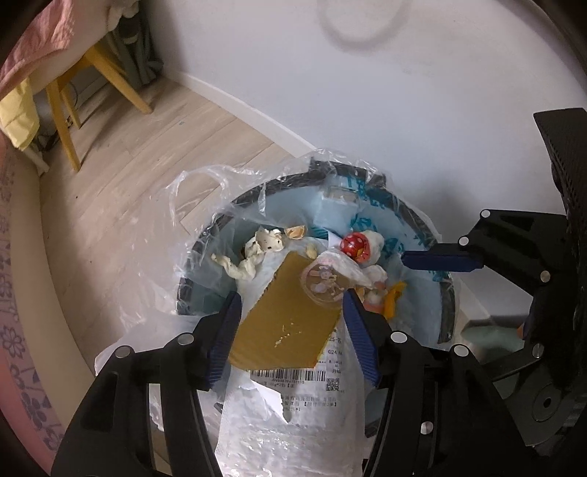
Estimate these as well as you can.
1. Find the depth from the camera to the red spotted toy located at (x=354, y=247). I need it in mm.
213 mm
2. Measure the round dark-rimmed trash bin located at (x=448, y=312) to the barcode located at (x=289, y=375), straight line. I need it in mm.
147 mm
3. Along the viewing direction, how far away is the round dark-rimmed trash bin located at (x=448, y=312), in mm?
158 mm
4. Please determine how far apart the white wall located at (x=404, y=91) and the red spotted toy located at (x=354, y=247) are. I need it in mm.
231 mm
